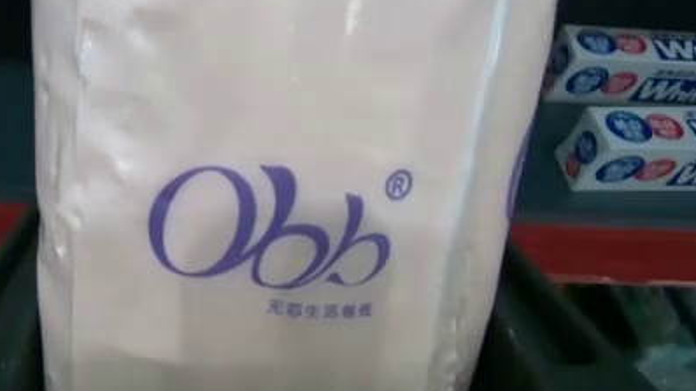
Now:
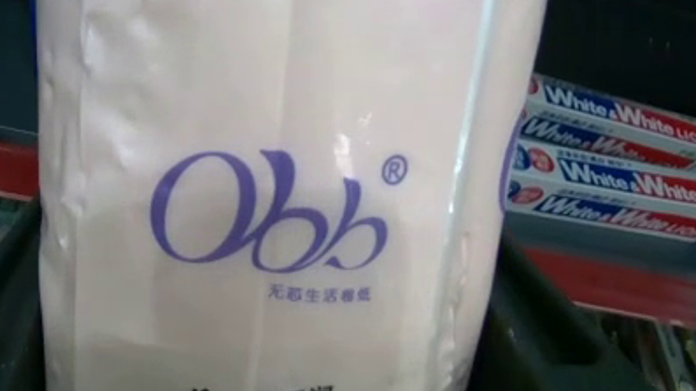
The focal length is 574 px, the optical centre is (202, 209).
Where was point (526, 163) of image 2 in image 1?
[647, 133]
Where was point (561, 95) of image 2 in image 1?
[678, 48]
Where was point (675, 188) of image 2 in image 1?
out of view
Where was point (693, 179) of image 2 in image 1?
out of view
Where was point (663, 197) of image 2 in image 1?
out of view
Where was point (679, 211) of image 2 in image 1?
out of view
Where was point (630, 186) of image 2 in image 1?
out of view
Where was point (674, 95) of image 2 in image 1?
out of view
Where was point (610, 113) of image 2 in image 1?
out of view
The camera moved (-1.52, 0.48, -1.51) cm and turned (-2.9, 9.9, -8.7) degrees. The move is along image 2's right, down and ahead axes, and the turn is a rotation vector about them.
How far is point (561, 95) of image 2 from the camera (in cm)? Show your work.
Same point in image 1: (678, 48)
Lens distortion: small
Corrected for the turn = (678, 48) rotated by (2.9, -9.9, 8.7) degrees = (553, 97)
Shift in x = 553 − 561 = -8 px, too small to triangulate
Depth ≈ 46.6 cm
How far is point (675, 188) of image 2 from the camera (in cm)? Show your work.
Same point in image 1: out of view, so can't triangulate
Depth ≈ 43.2 cm
